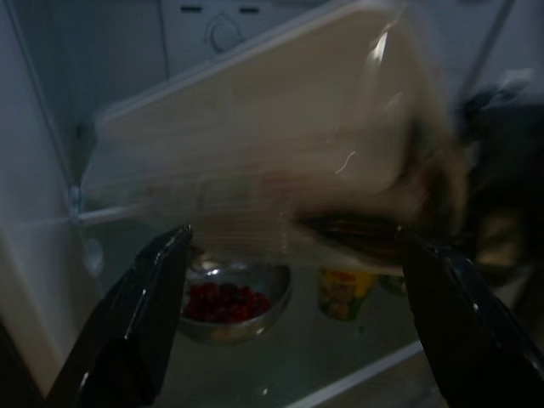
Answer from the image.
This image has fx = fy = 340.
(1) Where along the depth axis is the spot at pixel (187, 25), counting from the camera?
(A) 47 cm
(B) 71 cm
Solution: A
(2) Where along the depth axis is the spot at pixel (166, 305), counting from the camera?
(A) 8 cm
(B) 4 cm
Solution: A
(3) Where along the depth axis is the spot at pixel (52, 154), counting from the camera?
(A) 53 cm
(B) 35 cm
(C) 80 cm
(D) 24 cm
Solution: D
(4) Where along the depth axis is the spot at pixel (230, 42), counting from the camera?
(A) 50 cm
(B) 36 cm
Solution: A
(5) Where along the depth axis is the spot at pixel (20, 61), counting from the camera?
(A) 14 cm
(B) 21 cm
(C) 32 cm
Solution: B
